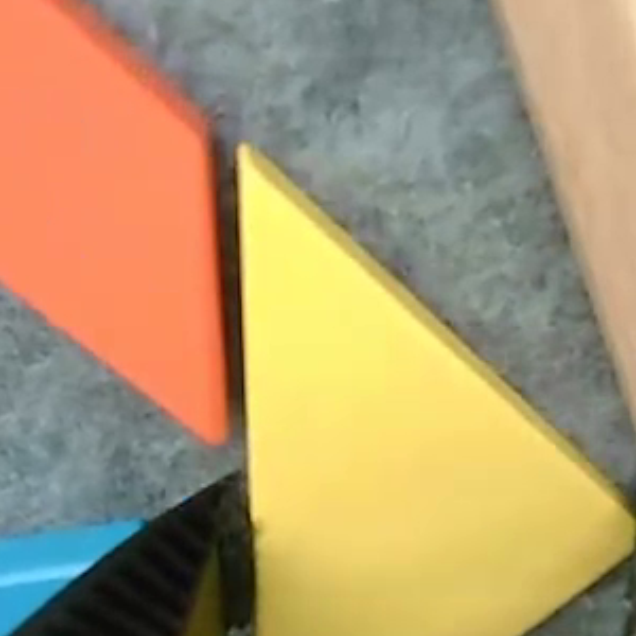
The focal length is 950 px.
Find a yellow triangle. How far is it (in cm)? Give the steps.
Location: (382, 467)
Opposite edges: (248, 482), (597, 469)
Apparent span = √((597 - 248)² + (482 - 469)²) = 349 px
Real span ≈ 4.1 cm
Distance from the camera = focal length · real span / apparent span = 950 · 4.1 / 349 = 11.2 cm
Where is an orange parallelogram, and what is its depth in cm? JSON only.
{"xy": [3, 130], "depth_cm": 8.7}
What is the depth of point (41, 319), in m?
0.108
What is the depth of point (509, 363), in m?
0.112
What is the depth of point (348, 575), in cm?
11.6
